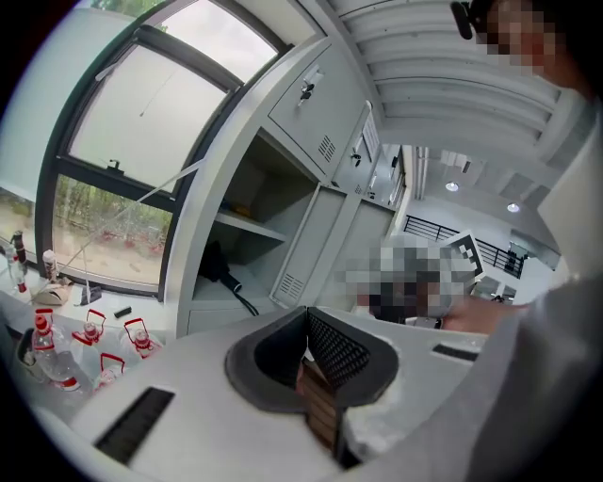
Q1. Answer this for the image: pixel <335, 232> closer to the camera than pixel <264, 285>? (yes/no)
A1. Yes.

Q2. Next: pixel <322, 330> or pixel <335, 209>, which is closer to the camera?
A2. Pixel <322, 330>.

Q3. Okay, pixel <389, 179> versus pixel <249, 245>: which one's closer to the camera?
A3. Pixel <249, 245>.

Q4. Along the viewing direction, how far away is pixel <269, 120>? Roughly is fine.
A4. Roughly 255 mm.

Q5. So how far is pixel <389, 179> from pixel <269, 120>? Roughly is fine.
A5. Roughly 1006 mm.

Q6. Quick check: how far is pixel <335, 232> from pixel <322, 330>? Roughly is fine.
A6. Roughly 336 mm.

